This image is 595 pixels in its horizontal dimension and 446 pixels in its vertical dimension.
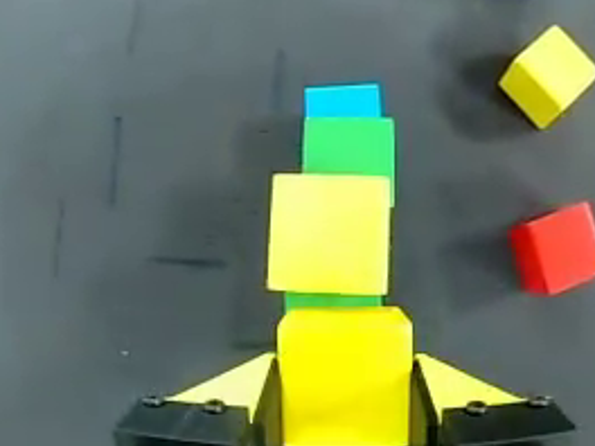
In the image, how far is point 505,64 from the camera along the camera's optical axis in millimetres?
206

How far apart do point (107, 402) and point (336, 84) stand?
0.641ft

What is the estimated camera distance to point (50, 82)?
0.24m

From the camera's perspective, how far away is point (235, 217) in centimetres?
21.7

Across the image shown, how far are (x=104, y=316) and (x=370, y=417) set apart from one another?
0.526ft

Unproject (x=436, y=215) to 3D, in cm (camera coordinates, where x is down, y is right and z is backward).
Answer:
(-0.3, 6.1, -20.4)

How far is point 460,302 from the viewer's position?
0.20 m

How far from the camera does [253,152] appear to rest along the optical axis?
0.22 metres

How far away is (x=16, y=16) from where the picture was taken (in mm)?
252

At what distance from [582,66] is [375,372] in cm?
15.9

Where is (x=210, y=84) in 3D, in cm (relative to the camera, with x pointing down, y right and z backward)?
(-6.8, -4.4, -22.6)

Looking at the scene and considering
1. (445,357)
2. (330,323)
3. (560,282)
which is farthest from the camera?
(445,357)

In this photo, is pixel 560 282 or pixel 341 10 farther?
pixel 341 10

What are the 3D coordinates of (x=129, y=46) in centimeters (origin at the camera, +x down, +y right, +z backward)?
(-9.4, -9.4, -23.5)

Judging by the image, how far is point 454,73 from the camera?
0.686ft

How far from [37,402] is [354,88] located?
23.2cm

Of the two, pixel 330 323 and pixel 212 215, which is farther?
pixel 212 215

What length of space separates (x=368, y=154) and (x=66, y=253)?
0.551 ft

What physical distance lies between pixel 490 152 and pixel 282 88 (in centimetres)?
10.2

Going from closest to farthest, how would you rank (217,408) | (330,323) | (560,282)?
(217,408)
(330,323)
(560,282)

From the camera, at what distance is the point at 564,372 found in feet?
0.61

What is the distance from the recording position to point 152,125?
0.748ft

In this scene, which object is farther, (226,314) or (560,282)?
(226,314)
